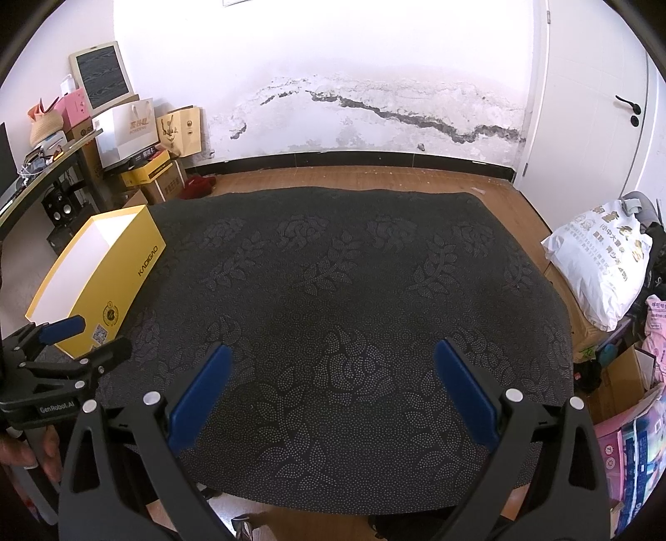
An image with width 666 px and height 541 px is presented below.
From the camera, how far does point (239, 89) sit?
47.86 inches

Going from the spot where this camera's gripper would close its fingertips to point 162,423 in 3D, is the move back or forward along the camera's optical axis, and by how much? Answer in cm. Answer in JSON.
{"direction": "back", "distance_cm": 7.1}

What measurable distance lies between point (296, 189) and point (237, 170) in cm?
136.5

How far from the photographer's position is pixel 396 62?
1073 mm

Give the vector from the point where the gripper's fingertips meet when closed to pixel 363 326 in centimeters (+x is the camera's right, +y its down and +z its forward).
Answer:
(3.6, 3.2, 19.0)

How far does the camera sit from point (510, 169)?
4.755ft

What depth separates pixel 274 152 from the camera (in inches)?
61.49

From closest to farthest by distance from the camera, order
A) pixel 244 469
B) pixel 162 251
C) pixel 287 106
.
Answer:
1. pixel 244 469
2. pixel 162 251
3. pixel 287 106

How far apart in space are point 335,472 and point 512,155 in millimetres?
2042

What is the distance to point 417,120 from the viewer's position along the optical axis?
4.406 feet

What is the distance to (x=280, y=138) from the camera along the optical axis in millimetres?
1490

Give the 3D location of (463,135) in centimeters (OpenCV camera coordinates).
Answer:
(85.6, -91.4, 136.0)

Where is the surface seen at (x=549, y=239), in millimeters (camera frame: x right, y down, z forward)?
(751, -114, 650)

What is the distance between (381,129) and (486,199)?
791mm

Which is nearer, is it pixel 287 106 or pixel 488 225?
pixel 488 225

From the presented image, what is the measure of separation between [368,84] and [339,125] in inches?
13.19

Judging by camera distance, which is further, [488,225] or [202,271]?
[488,225]

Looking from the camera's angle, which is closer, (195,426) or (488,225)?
(195,426)

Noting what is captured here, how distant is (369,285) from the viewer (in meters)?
0.364

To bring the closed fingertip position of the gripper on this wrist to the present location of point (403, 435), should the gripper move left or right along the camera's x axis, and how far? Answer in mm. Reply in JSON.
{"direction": "right", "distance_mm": 72}

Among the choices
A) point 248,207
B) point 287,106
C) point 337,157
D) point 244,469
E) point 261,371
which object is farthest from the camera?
point 337,157

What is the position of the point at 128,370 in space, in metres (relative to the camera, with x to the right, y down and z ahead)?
(-0.310, 0.148, 0.268)

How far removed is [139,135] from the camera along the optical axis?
105.8cm

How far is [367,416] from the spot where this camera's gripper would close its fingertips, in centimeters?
16.7

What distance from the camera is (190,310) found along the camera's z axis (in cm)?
34.4

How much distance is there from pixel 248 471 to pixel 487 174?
2017 millimetres

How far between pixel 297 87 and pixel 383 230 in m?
1.338
